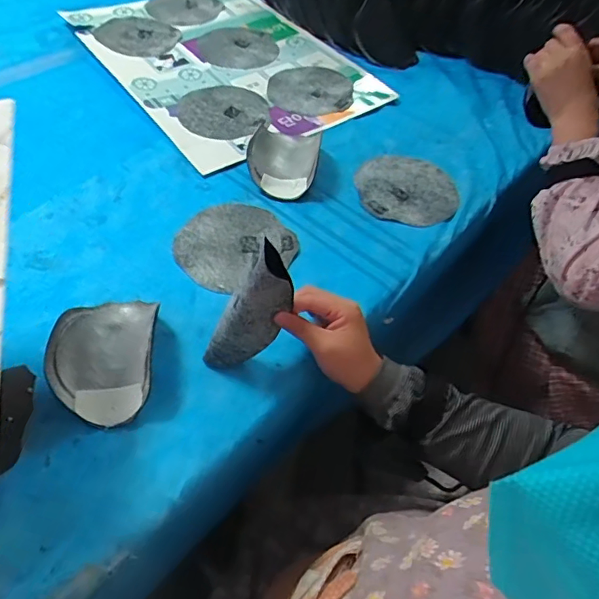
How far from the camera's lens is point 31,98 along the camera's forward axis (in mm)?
801

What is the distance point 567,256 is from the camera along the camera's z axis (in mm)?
620

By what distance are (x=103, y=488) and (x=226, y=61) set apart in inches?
30.44

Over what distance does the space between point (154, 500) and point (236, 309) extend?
0.603 ft

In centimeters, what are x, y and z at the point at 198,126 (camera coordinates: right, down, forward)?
(-15.8, -27.3, 78.1)

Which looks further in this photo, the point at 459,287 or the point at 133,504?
the point at 459,287

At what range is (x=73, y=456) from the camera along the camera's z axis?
446 mm

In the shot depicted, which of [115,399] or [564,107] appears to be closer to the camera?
[115,399]

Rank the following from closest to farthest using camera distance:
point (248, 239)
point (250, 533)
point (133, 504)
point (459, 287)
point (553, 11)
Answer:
point (133, 504), point (248, 239), point (250, 533), point (459, 287), point (553, 11)

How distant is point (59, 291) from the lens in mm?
567

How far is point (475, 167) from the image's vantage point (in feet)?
2.580

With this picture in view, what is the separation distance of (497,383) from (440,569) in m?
0.669

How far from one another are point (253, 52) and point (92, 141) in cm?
38.5

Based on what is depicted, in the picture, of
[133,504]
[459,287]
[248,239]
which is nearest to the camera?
[133,504]

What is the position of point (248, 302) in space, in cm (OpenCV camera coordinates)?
(-4.7, 0.3, 45.6)

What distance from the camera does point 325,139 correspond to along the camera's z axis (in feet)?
2.632

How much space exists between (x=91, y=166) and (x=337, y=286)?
1.290 feet

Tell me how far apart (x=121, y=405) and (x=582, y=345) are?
0.656 metres

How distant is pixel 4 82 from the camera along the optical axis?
0.830 metres

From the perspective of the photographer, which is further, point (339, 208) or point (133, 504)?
point (339, 208)

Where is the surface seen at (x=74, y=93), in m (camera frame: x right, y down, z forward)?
(-0.369, -0.338, 0.813)

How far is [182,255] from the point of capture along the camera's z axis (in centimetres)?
61.4

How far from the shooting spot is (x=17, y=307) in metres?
0.553
